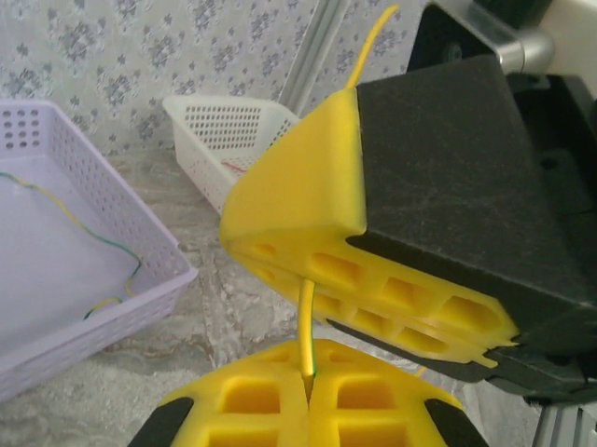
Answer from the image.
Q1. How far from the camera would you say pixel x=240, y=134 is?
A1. About 70.7 centimeters.

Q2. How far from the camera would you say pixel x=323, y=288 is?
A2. About 7.9 centimeters.

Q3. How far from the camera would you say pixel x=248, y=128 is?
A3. About 71.4 centimeters.

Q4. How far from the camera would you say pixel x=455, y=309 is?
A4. About 6.7 centimeters.

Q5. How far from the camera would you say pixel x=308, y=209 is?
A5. About 6.3 centimeters.

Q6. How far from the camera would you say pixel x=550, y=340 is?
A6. About 6.3 centimeters.

